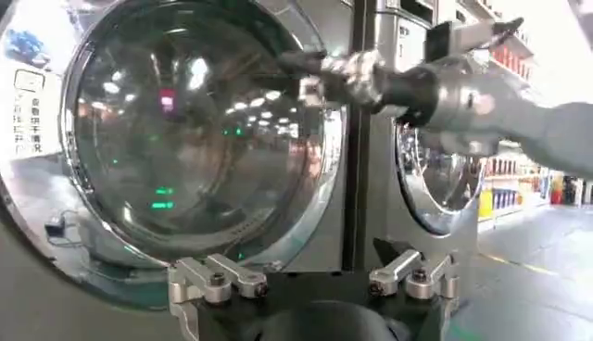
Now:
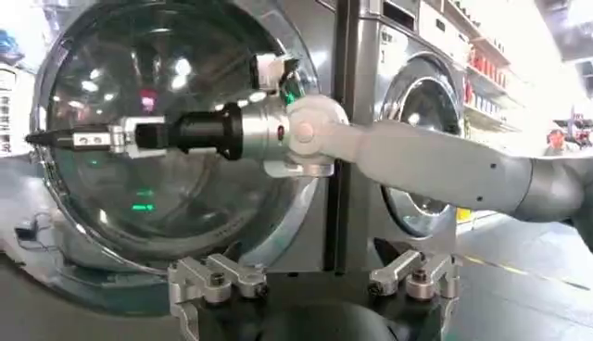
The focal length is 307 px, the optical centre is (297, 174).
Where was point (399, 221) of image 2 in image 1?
[419, 218]
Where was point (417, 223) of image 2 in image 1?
[437, 221]
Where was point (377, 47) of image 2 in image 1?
[395, 42]
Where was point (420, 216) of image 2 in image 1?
[439, 214]
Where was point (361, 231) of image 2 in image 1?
[379, 229]
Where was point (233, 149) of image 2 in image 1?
moved
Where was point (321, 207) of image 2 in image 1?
[338, 205]
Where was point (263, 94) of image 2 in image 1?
[278, 93]
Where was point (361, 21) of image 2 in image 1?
[378, 15]
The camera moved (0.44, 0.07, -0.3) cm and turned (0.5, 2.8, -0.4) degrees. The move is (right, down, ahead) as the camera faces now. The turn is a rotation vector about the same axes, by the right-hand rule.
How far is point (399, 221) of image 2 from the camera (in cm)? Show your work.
Same point in image 1: (419, 218)
Lens distortion: small
Without the rotation = (419, 218) rotated by (-0.5, -2.8, 0.4) degrees = (402, 221)
Disparity in x = 402 - 399 = 3 px, too small to triangulate
Depth: about 87.9 cm
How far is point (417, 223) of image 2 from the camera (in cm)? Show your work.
Same point in image 1: (437, 221)
Lens distortion: small
Without the rotation = (437, 221) rotated by (-0.5, -2.8, 0.4) degrees = (419, 224)
Disparity in x = 419 - 417 = 2 px, too small to triangulate
Depth: about 93.9 cm
